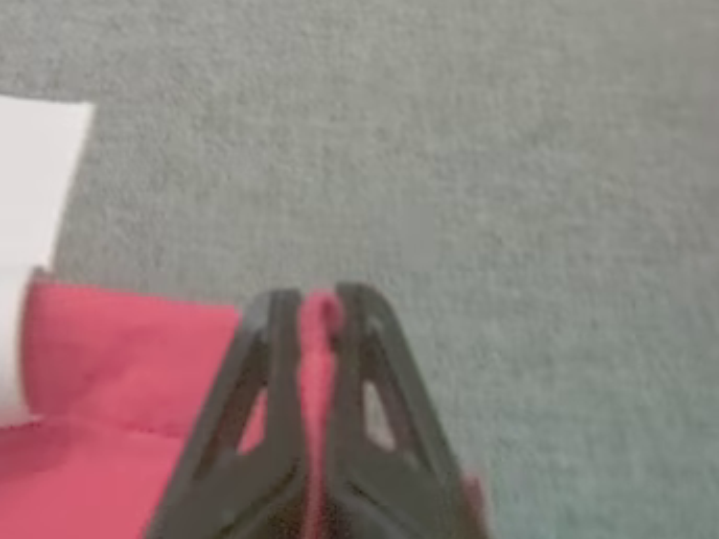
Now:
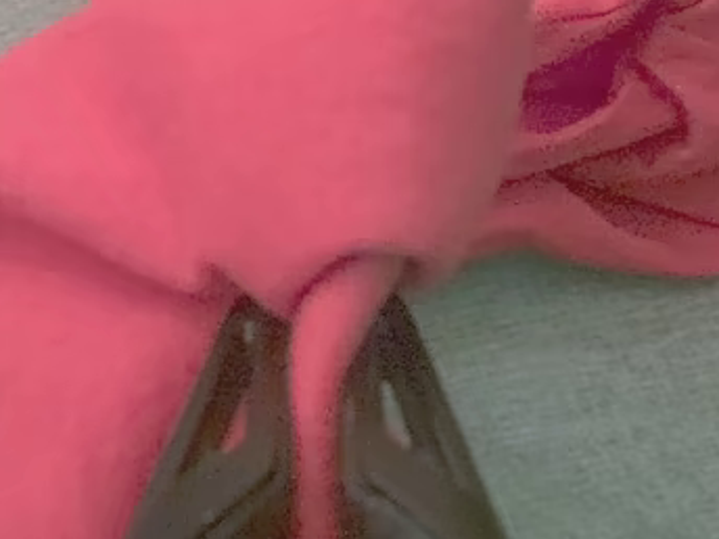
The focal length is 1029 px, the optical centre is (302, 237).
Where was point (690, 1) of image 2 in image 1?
out of view
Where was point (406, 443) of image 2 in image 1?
on the gripper
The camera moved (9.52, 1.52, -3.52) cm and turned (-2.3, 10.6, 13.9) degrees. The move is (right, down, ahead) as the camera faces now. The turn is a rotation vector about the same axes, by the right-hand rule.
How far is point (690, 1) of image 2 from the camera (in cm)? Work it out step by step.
In image 1: out of view, so can't triangulate
Depth: about 17.9 cm
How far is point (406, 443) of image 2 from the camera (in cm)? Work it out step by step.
In image 1: it moves with the camera, so can't triangulate
Depth: about 8.1 cm
